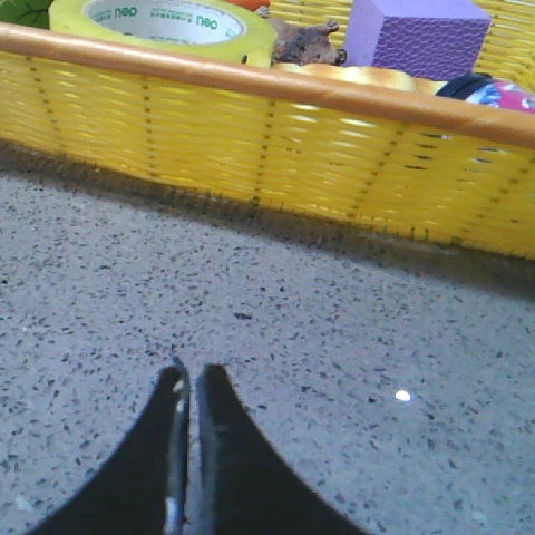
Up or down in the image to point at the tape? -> Up
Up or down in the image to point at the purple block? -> Up
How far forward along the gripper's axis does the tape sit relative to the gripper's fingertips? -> 24.0 cm
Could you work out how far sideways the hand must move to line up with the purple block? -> Right by 12.7 cm
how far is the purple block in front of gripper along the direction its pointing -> 22.6 cm
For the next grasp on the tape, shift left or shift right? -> Left
